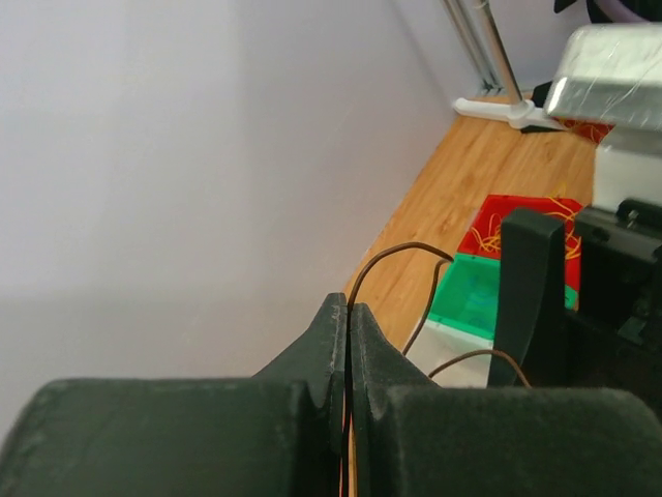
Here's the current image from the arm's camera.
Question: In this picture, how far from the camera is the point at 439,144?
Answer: 1027 millimeters

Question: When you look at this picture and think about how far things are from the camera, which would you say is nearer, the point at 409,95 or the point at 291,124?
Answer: the point at 291,124

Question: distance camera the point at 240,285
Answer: 795 millimeters

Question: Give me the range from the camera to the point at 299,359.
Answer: 91 millimeters

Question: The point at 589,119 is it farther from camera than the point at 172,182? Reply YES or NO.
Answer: NO

